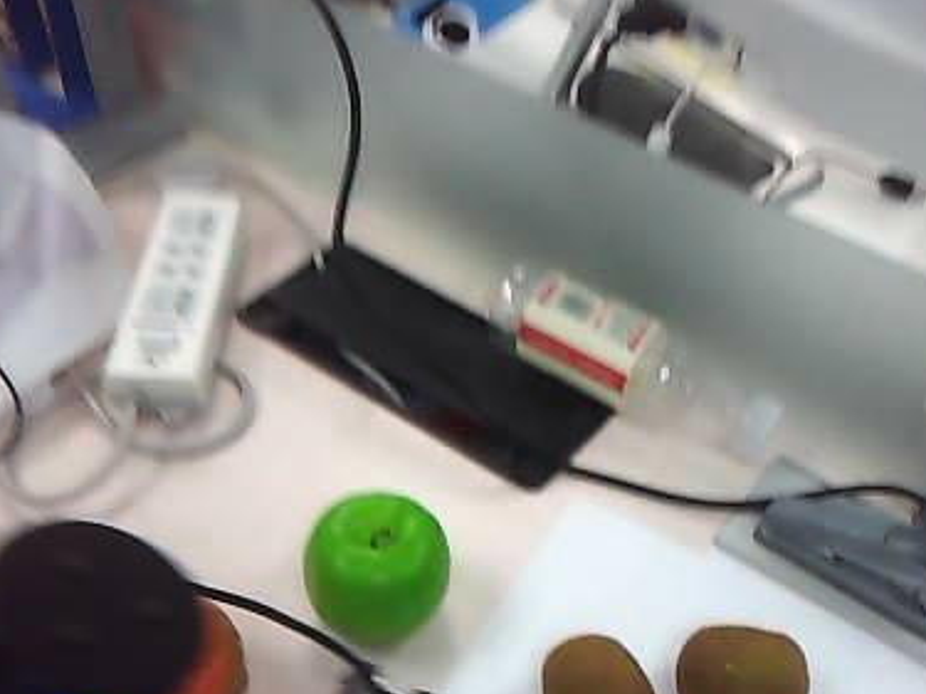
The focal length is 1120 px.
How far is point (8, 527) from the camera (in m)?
0.662
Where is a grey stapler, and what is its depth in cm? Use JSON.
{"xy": [900, 566], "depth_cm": 64.6}
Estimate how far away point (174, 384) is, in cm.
69.6
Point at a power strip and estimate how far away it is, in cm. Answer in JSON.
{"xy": [181, 295], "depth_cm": 74.3}
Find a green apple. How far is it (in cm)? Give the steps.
Location: (379, 561)
Edges: (376, 492), (376, 643)
Span in pixels = 643 - 492 = 151 px
Actual span ≈ 8.1 cm
Depth = focal length × actual span / span in pixels = 1120 × 8.1 / 151 = 60.1 cm
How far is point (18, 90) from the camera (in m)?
0.919
